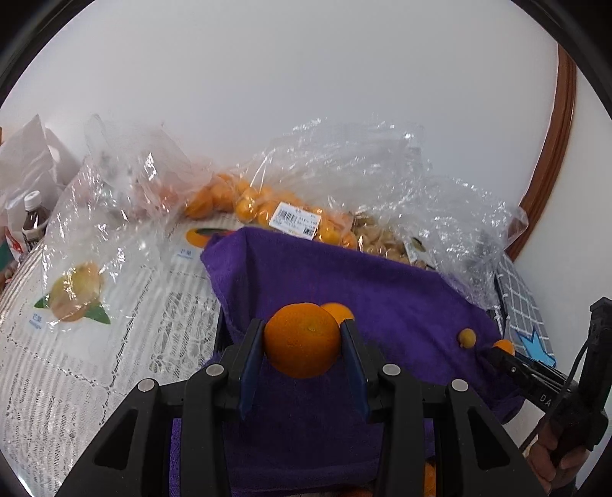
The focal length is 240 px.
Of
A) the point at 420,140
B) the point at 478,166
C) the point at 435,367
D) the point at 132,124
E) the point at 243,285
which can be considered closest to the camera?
the point at 243,285

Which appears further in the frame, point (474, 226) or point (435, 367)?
point (474, 226)

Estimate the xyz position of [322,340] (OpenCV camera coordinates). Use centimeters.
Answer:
(0.9, 3.4, 10.5)

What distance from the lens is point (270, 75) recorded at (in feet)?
0.869

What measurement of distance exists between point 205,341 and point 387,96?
42.4cm

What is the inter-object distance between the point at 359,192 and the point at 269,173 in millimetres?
135

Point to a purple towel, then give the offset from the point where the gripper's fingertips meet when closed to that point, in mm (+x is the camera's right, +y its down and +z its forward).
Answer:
[382, 290], offset (95, -6, 136)

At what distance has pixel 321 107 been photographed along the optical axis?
30.6 centimetres

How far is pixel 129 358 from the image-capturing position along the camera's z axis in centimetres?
12.0

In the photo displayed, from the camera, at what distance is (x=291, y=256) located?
23.1 centimetres

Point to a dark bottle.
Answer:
[34,221]

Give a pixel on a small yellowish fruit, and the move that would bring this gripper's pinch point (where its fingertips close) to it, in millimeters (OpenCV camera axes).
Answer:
(467, 338), offset (202, 54, 96)

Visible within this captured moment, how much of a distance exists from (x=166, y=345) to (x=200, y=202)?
0.179m

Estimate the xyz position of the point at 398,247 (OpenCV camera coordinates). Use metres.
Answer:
(0.133, -0.025, 0.308)

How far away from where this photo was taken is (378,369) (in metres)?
0.076

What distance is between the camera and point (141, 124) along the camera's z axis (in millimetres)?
268

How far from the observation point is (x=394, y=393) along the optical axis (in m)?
0.063

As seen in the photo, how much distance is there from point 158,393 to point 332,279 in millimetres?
205

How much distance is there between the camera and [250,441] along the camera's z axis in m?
0.108

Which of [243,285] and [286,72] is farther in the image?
[286,72]
